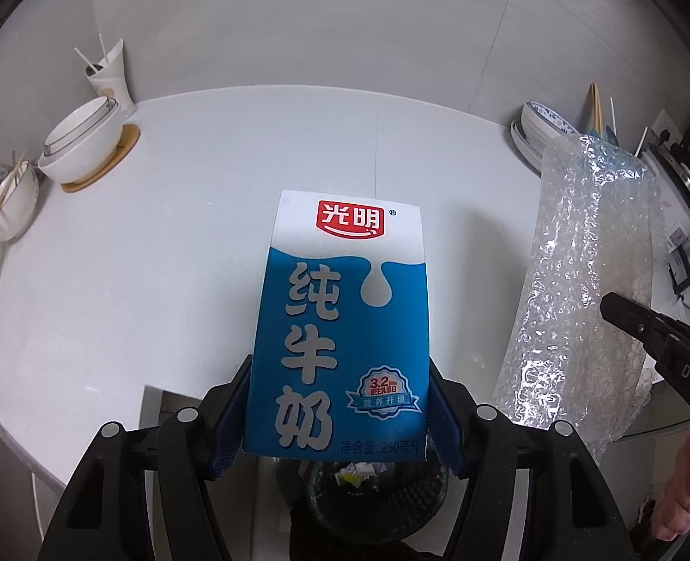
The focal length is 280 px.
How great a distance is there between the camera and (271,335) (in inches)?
3.64

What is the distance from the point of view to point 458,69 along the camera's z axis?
30.7 cm

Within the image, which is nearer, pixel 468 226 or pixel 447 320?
pixel 447 320

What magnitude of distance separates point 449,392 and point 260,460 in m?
0.107

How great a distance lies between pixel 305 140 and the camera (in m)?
0.257

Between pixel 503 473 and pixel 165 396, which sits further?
pixel 165 396

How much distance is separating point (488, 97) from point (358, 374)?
0.462 m

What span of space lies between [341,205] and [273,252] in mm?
35

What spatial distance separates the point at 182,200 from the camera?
20.5 centimetres

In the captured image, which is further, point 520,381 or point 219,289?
point 219,289

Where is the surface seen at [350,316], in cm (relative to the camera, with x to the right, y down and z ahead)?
(0.2, 1.3, 9.8)

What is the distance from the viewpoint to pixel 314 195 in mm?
117

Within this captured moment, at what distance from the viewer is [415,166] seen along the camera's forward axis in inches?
10.00

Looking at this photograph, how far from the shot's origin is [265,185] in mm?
220

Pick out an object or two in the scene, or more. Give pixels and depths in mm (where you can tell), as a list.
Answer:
- table [176, 245]: 184 mm
- dark bin [375, 500]
- milk carton [338, 329]: 96 mm

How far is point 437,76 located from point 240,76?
0.296 meters

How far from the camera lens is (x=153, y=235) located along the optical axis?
186 mm

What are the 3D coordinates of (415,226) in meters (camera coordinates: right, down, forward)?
(0.030, -0.023, 0.117)
